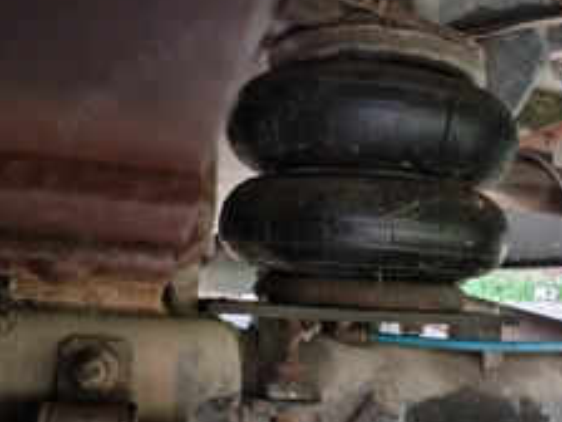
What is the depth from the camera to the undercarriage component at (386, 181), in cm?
43.0
